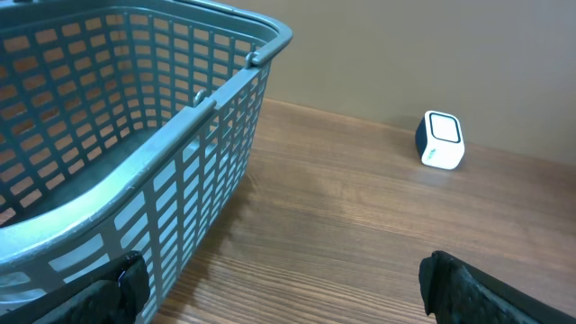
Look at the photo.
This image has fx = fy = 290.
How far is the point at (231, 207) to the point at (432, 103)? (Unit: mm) 584 millimetres.
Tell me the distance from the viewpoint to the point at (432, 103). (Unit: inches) 29.8 inches.
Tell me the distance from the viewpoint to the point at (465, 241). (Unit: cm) 53.1 centimetres.
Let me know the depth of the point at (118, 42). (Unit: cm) 45.7 centimetres.
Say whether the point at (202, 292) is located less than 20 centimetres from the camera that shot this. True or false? False.
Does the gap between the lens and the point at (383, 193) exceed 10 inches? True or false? True.
